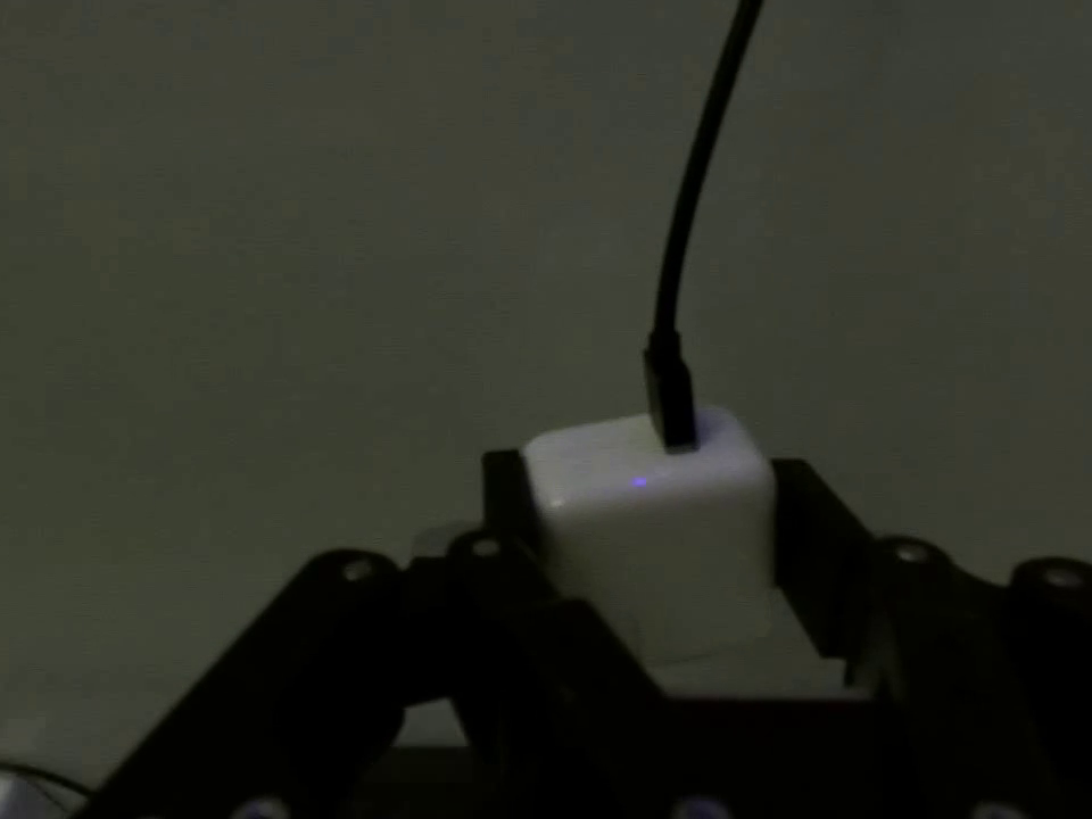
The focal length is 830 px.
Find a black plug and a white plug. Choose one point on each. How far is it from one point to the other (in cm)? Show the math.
Black plug: at (669, 379), depth: about 15.2 cm
White plug: at (654, 515), depth: about 14.9 cm
Offset across the image: about 2.5 cm
Depth offset = 15.2 - 14.9 = 0.3 cm
Distance = sqrt(offset across the image^2 + depth offset^2) = sqrt(2.5^2 + 0.3^2) = 2.5 cm
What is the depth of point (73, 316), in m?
0.207
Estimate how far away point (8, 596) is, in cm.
27.2
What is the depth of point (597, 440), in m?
0.160
